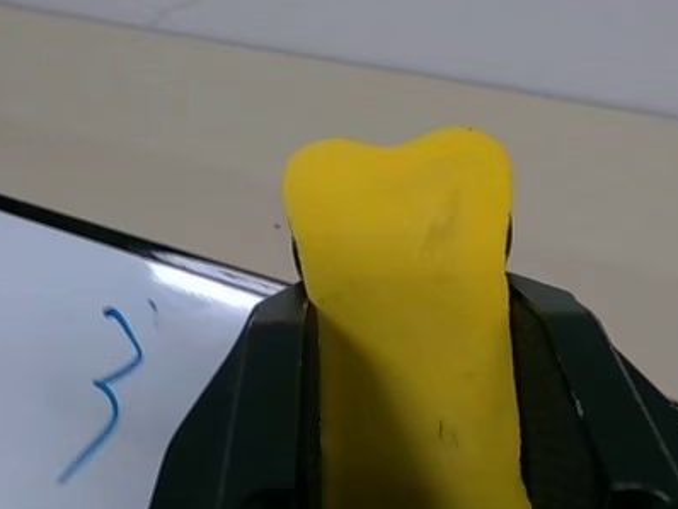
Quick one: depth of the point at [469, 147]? 0.10 meters.
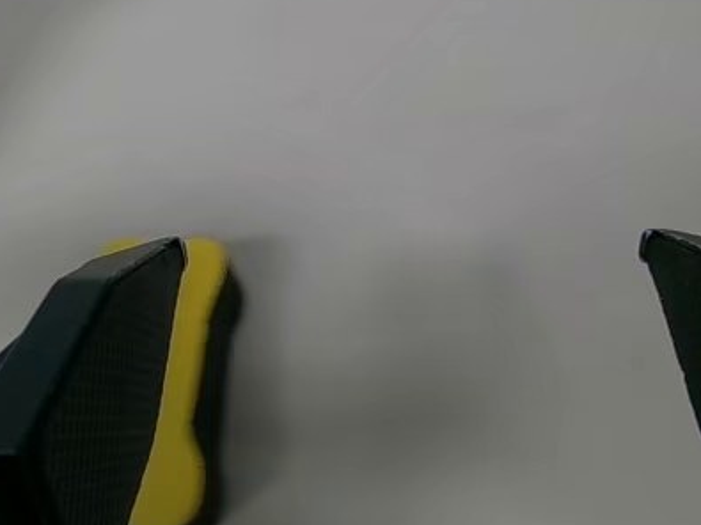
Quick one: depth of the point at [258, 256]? 0.19 meters.
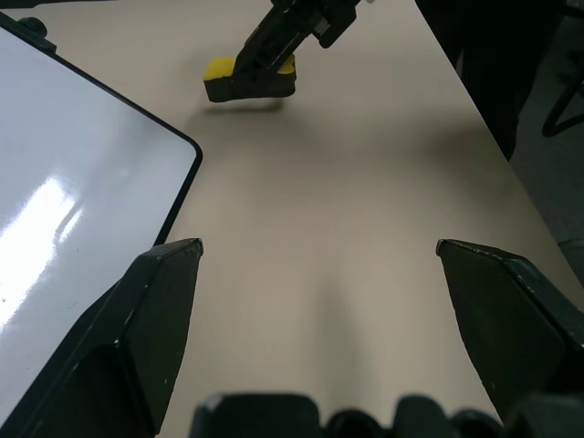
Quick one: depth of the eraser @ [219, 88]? 0.26 meters.
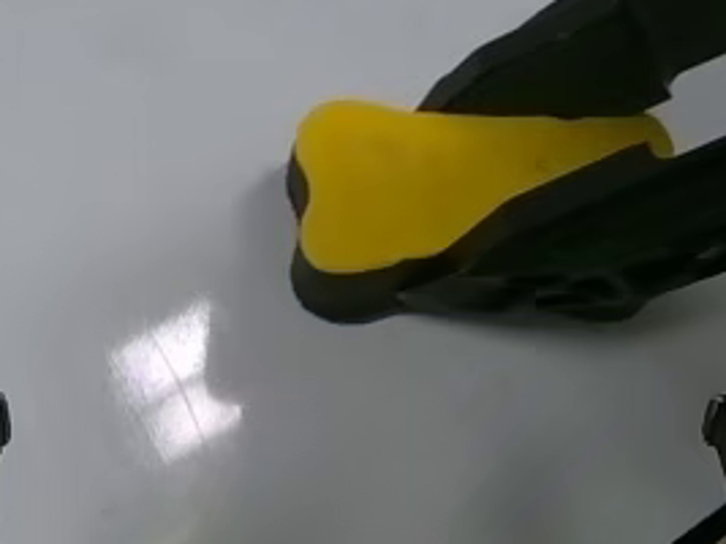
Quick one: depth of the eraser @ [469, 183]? 0.18 meters.
